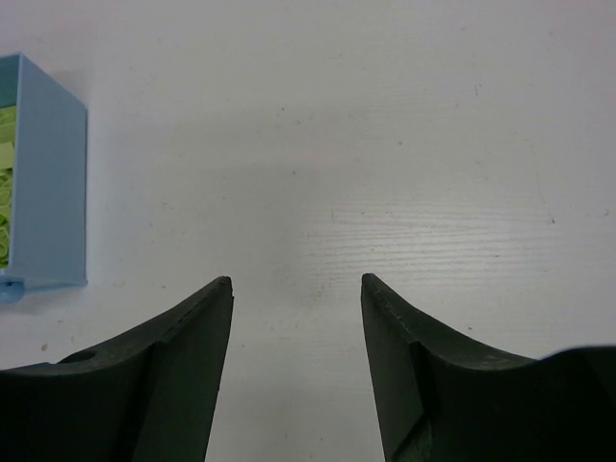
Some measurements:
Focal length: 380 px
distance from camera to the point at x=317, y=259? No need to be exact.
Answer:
286 millimeters
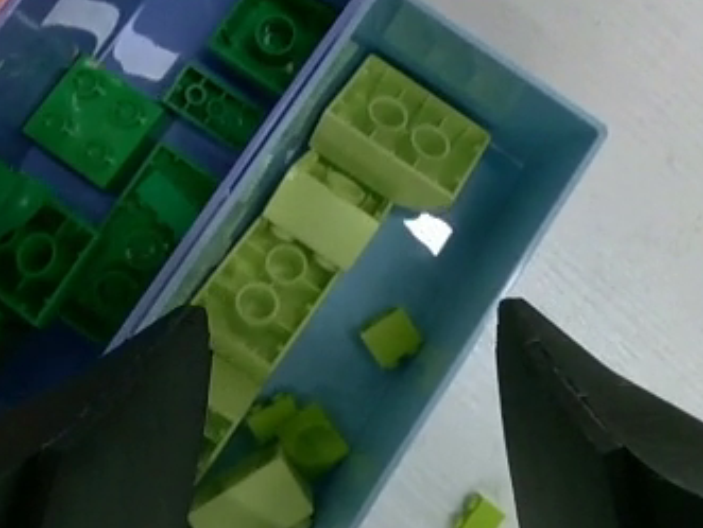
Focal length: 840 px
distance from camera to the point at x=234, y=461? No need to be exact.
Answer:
276 millimeters
